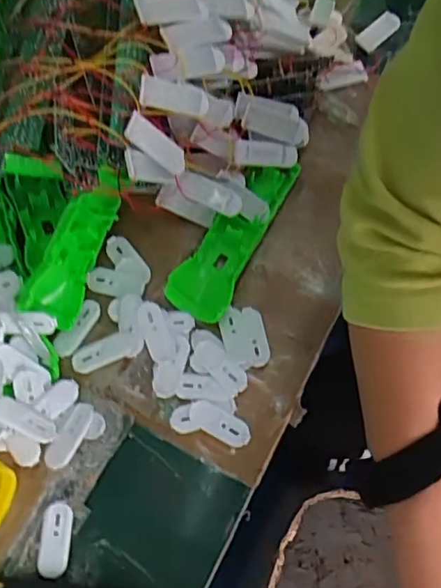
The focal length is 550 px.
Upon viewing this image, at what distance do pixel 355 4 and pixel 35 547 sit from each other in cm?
59.5

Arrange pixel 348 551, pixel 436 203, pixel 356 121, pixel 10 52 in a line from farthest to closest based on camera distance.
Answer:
pixel 348 551 → pixel 356 121 → pixel 10 52 → pixel 436 203

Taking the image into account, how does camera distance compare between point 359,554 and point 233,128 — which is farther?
point 359,554

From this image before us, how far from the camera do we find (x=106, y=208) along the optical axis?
0.428 metres

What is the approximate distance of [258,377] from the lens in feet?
1.426

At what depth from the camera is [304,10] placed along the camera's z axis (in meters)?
0.535

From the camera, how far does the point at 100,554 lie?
401 millimetres

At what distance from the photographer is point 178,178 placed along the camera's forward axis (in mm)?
433

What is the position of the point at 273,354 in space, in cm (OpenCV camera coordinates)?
(4.3, 4.9, 44.2)

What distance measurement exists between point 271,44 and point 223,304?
0.729 ft

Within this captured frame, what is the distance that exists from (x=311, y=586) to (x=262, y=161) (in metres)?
0.845

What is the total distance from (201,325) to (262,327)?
0.163ft

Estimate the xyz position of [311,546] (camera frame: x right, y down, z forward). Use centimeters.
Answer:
(16.9, 46.9, 103.5)

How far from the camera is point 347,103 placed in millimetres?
526

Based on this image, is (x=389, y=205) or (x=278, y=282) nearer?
(x=389, y=205)

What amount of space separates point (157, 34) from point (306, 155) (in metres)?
0.167

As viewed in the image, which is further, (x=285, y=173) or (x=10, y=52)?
(x=285, y=173)

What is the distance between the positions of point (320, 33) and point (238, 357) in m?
0.332

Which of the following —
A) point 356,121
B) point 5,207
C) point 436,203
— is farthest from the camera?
point 356,121

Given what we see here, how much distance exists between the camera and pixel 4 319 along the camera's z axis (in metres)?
0.400

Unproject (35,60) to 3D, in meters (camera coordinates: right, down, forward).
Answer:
(-0.127, -0.160, 0.376)

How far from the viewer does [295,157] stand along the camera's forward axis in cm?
47.8

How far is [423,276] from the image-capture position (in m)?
0.277
